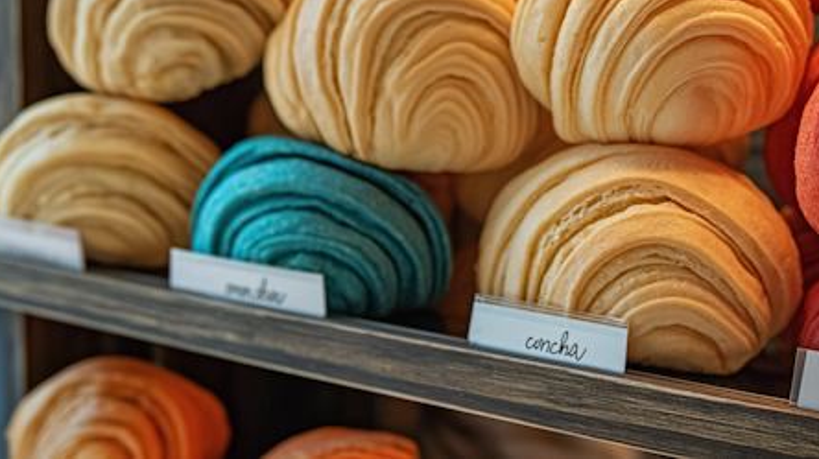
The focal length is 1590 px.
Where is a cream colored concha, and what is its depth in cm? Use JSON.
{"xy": [648, 251], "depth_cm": 53.8}
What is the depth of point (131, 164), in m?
0.639
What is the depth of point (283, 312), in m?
0.587
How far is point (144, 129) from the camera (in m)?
0.644
